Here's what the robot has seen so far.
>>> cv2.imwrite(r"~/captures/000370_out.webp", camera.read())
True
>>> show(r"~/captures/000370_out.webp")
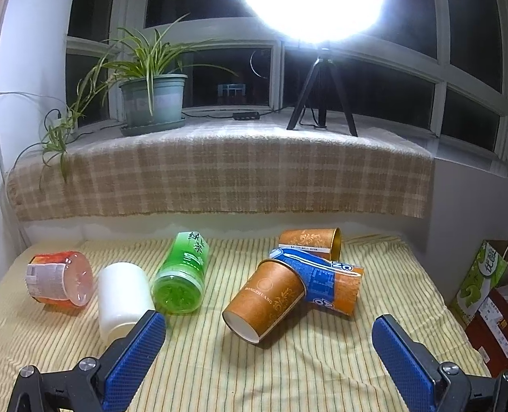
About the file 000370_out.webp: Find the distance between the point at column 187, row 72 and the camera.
roughly 103.3 centimeters
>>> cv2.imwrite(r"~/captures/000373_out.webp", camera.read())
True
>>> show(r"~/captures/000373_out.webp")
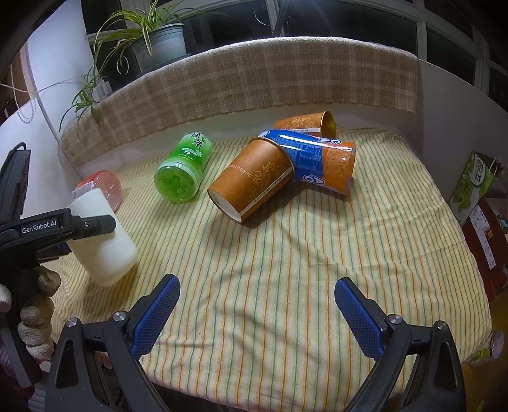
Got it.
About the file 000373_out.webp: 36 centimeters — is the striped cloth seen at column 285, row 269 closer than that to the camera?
yes
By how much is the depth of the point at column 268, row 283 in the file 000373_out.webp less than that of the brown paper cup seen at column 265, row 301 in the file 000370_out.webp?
7.2 centimeters
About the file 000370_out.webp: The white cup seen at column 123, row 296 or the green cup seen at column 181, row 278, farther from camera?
the green cup
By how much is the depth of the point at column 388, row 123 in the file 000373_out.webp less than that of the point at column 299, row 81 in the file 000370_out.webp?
72.6 centimeters
